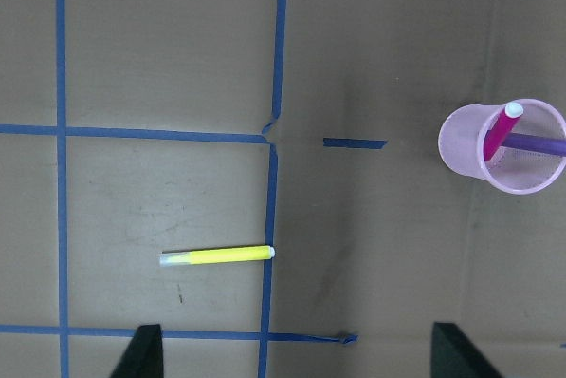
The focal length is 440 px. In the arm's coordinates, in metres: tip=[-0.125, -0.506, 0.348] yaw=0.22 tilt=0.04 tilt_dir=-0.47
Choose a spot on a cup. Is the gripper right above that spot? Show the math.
Cup: at (467, 154)
Spot straight below the gripper: (266, 180)
Offset right in the picture ~ 0.200 m
Offset up in the picture ~ 0.035 m
Picture right, in the arm's axes = (cos(yaw), sin(yaw)) = (cos(0.22), sin(0.22)) = (0.976, 0.218)
Picture up, in the arm's axes = (-sin(yaw), cos(yaw)) = (-0.218, 0.976)
Move = offset right * picture right + offset up * picture up = 0.200 * (0.976, 0.218) + 0.035 * (-0.218, 0.976) = (0.188, 0.078) m
Goal = tip + move = (-0.125, -0.506) + (0.188, 0.078) = (0.063, -0.428) m
Length of the move = sqrt(0.188**2 + 0.078**2) = 0.204 m
Lined up (within 0.02 m)? 0.204 >= 0.02, so no
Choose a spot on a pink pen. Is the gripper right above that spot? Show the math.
Pink pen: at (499, 132)
Spot straight below the gripper: (266, 180)
Offset right in the picture ~ 0.218 m
Offset up in the picture ~ 0.058 m
Picture right, in the arm's axes = (cos(yaw), sin(yaw)) = (cos(0.22), sin(0.22)) = (0.976, 0.218)
Picture up, in the arm's axes = (-sin(yaw), cos(yaw)) = (-0.218, 0.976)
Move = offset right * picture right + offset up * picture up = 0.218 * (0.976, 0.218) + 0.058 * (-0.218, 0.976) = (0.200, 0.104) m
Goal = tip + move = (-0.125, -0.506) + (0.200, 0.104) = (0.075, -0.402) m
Length of the move = sqrt(0.200**2 + 0.104**2) = 0.225 m
Lined up (within 0.02 m)? 0.225 >= 0.02, so no
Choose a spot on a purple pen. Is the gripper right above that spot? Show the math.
Purple pen: at (537, 141)
Spot straight below the gripper: (266, 180)
Offset right in the picture ~ 0.258 m
Offset up in the picture ~ 0.048 m
Picture right, in the arm's axes = (cos(yaw), sin(yaw)) = (cos(0.22), sin(0.22)) = (0.976, 0.218)
Picture up, in the arm's axes = (-sin(yaw), cos(yaw)) = (-0.218, 0.976)
Move = offset right * picture right + offset up * picture up = 0.258 * (0.976, 0.218) + 0.048 * (-0.218, 0.976) = (0.241, 0.103) m
Goal = tip + move = (-0.125, -0.506) + (0.241, 0.103) = (0.116, -0.403) m
Length of the move = sqrt(0.241**2 + 0.103**2) = 0.262 m
Lined up (within 0.02 m)? 0.262 >= 0.02, so no
